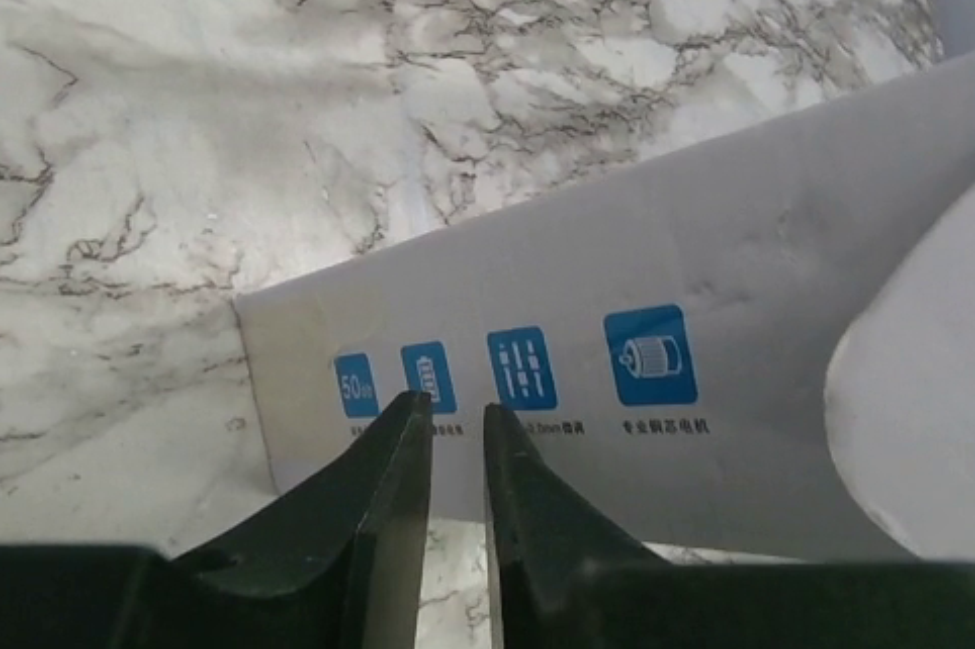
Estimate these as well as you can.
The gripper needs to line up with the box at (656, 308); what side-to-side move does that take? right: 3.2 cm
